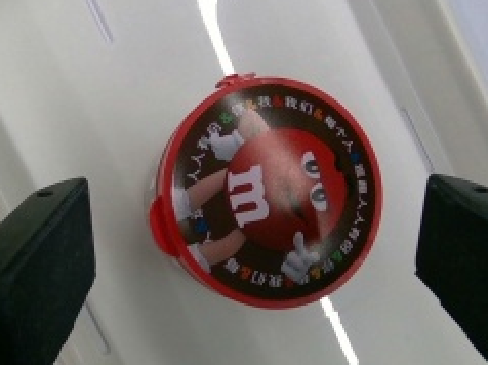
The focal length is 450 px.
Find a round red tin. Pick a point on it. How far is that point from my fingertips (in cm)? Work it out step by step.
Where the fingertips would meet: pixel (253, 196), depth ≈ 11.2 cm
Round red tin: pixel (265, 206), depth ≈ 11.8 cm
Ahead = object depth − fingertip depth = 11.8 − 11.2 = 0.6 cm
Right of the fingertips ≈ 0.3 cm
Down from the fingertips ≈ 0.3 cm
Straight-line distance = √(ahead² + right² + down²) = √(0.6² + 0.3² + 0.3²) = 0.7 cm
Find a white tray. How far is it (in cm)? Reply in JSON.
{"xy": [58, 46], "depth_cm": 18.7}
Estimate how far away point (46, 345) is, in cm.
7.3
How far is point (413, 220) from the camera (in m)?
0.219
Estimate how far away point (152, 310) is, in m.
0.185
